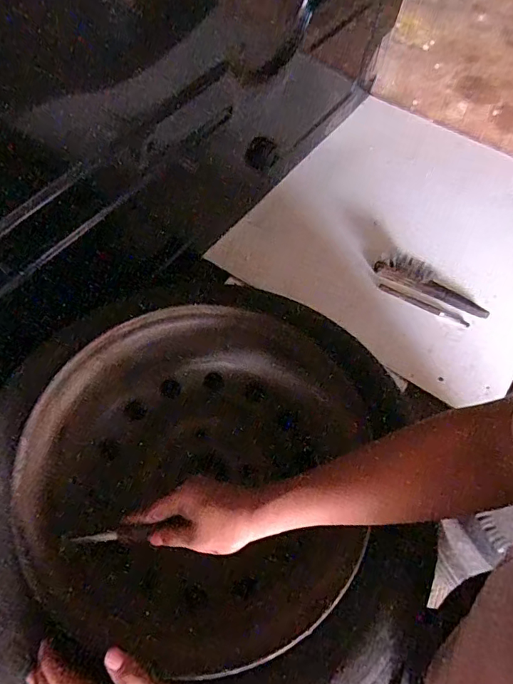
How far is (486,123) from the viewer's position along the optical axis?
1.014 meters

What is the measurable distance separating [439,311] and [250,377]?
0.397 metres

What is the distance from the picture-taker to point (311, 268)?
33.99 inches

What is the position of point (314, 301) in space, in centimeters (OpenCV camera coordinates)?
(10.2, -7.0, 84.0)

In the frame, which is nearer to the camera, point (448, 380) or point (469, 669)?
point (469, 669)

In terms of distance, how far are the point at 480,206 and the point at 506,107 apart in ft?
0.673

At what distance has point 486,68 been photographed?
0.946 m

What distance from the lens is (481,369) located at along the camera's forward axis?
0.785 metres

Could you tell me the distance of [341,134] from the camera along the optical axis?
1.055 metres

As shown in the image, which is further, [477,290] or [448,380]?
[477,290]

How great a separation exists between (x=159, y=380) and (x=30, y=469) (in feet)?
0.573

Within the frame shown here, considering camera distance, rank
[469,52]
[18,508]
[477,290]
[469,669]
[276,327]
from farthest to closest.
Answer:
[469,52] → [477,290] → [276,327] → [18,508] → [469,669]

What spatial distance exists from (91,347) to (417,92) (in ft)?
3.023

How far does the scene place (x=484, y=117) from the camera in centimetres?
100.7

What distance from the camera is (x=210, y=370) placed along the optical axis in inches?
24.42

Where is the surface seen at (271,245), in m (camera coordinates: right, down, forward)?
(0.027, -0.176, 0.873)

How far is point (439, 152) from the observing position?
1049 millimetres

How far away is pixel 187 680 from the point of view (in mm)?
433

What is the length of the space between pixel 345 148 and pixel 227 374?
0.662 metres

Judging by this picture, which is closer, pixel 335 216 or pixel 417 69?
pixel 335 216

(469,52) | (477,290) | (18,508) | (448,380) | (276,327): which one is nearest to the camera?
(18,508)

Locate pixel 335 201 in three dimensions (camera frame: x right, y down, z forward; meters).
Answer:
(0.157, -0.276, 0.947)

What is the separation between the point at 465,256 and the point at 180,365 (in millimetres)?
598
